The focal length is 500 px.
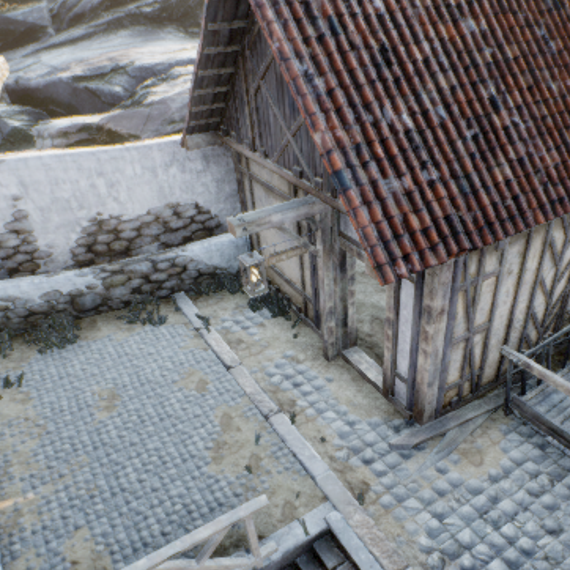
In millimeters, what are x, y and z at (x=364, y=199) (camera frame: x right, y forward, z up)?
(891, 5553, 896)

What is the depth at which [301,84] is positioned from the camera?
5742 mm

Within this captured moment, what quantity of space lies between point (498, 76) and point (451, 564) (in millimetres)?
6273

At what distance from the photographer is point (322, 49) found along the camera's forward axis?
6.05 m

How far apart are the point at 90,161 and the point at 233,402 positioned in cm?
518

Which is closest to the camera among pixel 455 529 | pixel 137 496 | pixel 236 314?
pixel 455 529

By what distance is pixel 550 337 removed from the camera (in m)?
7.24

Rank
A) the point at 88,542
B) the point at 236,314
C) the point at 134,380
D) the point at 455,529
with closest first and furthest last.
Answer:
the point at 455,529
the point at 88,542
the point at 134,380
the point at 236,314

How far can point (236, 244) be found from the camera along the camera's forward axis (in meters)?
11.1

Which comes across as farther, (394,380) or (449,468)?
(394,380)

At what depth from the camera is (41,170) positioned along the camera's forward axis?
9.87 metres

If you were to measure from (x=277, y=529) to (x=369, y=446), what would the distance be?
71.4 inches

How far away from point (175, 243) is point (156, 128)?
3.65 metres

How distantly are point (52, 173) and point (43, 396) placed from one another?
3950 millimetres

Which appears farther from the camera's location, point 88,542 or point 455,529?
point 88,542

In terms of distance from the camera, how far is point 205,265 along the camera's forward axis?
11.1 meters

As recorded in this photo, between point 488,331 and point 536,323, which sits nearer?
point 488,331

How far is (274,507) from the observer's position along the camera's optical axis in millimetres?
6398

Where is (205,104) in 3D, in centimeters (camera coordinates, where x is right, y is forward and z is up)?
(-123, 906, 290)

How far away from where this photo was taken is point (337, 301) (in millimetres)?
8318

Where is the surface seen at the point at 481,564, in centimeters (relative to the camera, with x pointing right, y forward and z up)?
(232, 536, -332)

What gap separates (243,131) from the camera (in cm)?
903

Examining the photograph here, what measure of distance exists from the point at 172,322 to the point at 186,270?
1.23 meters
